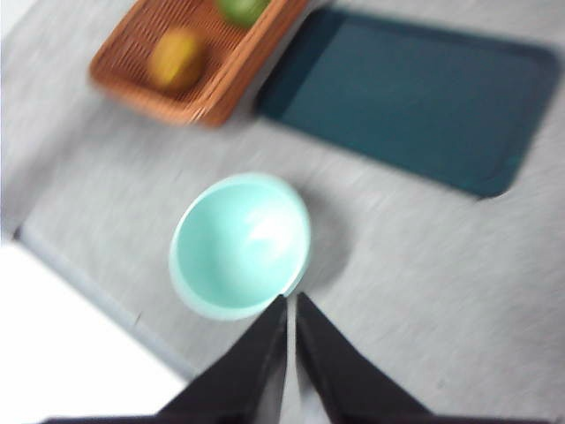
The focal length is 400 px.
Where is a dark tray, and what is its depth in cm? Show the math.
Location: (415, 101)
Endpoints: (292, 42), (535, 131)
Apparent size = √((535 - 292)² + (131 - 42)²) = 259 px
Physical size ≈ 27.1 cm
Depth = focal length · physical size / apparent size = 400 · 27.1 / 259 = 41.9 cm
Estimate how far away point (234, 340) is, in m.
0.35
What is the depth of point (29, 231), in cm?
48.2
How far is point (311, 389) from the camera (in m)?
0.09
